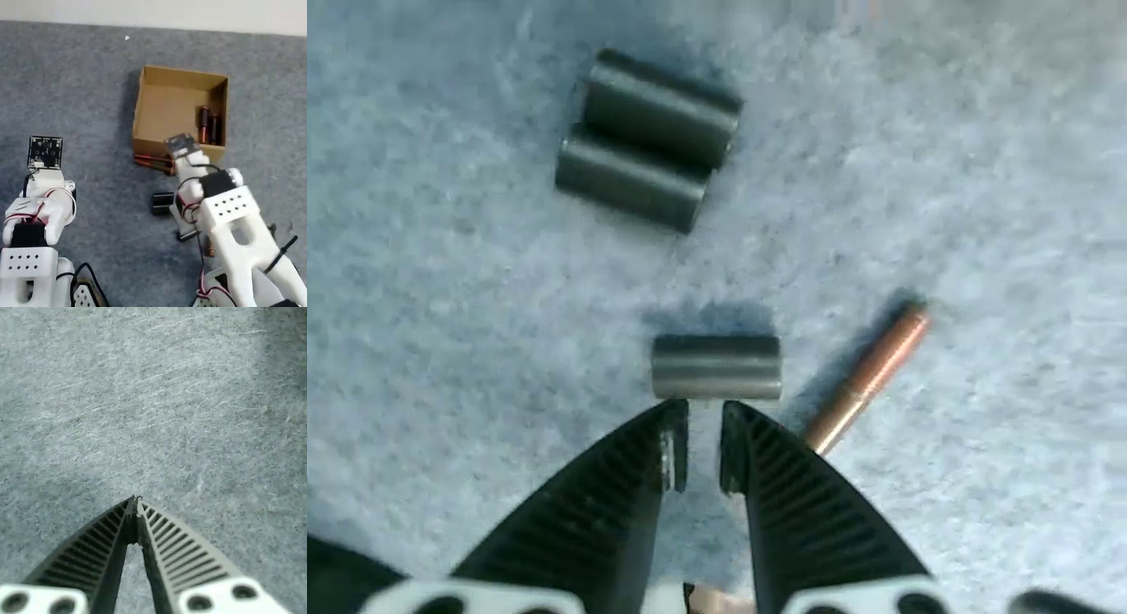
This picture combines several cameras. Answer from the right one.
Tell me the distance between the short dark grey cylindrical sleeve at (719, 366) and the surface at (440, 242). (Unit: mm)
about 82mm
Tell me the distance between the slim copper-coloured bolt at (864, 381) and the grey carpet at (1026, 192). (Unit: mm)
about 65mm
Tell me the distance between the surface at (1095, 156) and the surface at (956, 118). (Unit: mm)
about 37mm
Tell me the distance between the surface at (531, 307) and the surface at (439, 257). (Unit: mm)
about 27mm
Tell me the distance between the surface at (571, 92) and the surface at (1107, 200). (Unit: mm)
about 138mm
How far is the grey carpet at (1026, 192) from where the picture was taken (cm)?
about 14.8cm
